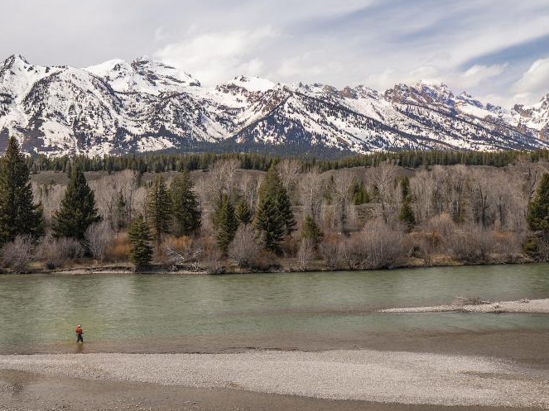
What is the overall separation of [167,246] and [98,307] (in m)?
30.7

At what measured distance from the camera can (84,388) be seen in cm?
2341

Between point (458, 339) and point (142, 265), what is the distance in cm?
5029

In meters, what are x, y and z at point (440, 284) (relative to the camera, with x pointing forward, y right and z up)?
(55.71, 18.59, -8.91)

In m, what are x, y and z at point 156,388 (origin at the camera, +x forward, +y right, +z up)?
(23.24, -5.33, -8.34)

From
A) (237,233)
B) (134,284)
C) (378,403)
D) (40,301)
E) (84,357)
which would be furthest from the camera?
(237,233)

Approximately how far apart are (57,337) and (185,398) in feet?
54.4

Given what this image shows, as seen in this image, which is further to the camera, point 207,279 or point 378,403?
point 207,279

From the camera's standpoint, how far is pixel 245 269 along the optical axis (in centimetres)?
7090

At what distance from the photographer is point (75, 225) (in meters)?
79.7

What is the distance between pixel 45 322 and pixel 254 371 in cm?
2171

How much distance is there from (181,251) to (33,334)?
1591 inches

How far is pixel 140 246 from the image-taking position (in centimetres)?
7144

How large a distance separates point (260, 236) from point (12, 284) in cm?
3238

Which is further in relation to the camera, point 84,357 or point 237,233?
point 237,233

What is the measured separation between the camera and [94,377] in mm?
24941

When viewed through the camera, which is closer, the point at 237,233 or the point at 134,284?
the point at 134,284

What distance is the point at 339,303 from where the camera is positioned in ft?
149

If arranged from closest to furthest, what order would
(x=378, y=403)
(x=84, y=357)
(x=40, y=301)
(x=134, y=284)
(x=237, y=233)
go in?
1. (x=378, y=403)
2. (x=84, y=357)
3. (x=40, y=301)
4. (x=134, y=284)
5. (x=237, y=233)

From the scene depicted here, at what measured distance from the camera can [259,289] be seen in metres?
55.6

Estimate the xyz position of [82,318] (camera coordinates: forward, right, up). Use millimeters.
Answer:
(40860, -15244, -9048)

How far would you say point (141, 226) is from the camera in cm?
7118

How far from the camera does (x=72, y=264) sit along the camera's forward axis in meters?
74.9
